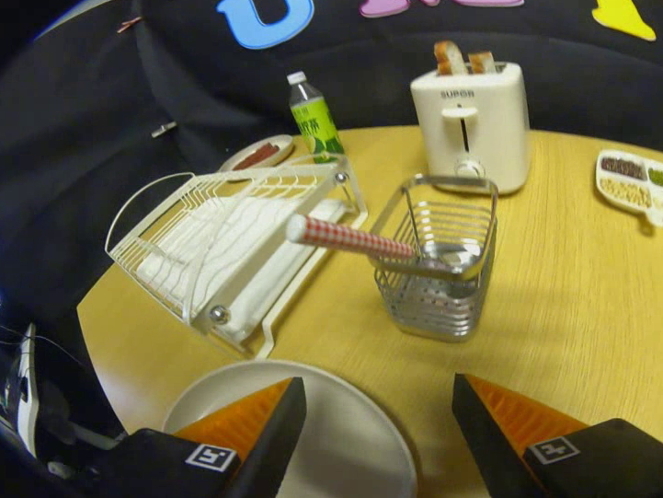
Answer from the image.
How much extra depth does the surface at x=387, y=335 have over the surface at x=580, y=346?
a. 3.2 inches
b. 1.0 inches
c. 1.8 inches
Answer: a
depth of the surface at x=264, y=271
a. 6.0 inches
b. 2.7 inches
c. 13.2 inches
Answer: c
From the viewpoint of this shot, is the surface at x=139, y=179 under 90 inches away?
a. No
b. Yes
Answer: b
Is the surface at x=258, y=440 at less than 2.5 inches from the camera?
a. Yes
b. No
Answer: b
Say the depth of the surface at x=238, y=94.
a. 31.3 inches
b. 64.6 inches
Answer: a
